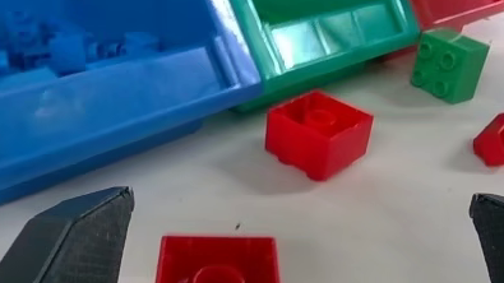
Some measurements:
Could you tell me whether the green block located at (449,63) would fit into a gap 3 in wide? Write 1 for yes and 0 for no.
1
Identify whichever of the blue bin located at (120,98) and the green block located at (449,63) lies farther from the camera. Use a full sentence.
Given the blue bin located at (120,98) and the green block located at (449,63), the farther one from the lens is the green block.
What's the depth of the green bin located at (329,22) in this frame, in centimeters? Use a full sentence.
The z-distance from the camera to the green bin located at (329,22) is 25.0 cm.
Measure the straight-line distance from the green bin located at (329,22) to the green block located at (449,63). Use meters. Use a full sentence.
The 3D distance between the green bin located at (329,22) and the green block located at (449,63) comes to 0.076 m.
